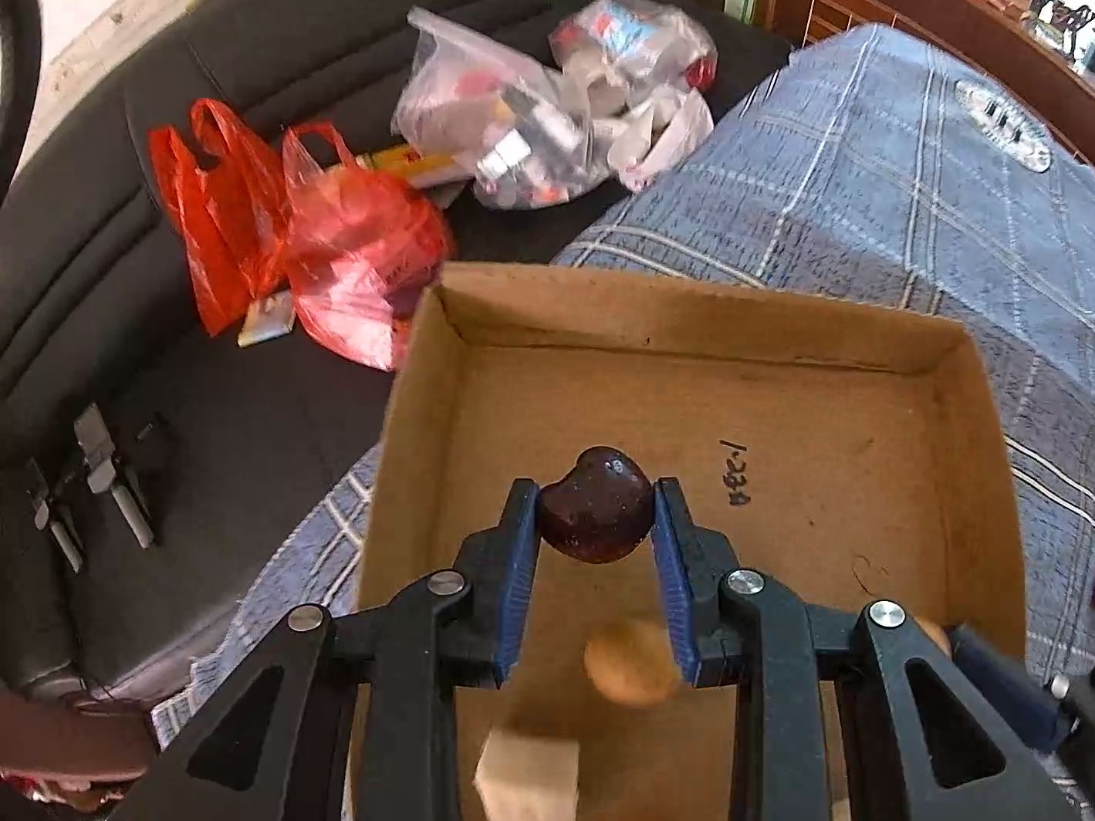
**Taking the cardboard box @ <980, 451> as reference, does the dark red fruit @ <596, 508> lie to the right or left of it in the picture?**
Left.

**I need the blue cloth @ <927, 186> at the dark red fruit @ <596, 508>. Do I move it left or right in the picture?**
Left.

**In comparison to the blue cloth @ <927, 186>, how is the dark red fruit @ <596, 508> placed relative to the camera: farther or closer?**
Closer.

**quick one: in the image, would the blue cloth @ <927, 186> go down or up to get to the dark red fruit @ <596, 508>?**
Down.

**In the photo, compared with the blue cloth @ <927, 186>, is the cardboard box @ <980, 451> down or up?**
Down.

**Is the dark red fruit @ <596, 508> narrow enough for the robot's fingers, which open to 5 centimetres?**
Yes.

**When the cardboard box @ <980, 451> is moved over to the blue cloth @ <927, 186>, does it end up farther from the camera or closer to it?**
Farther.

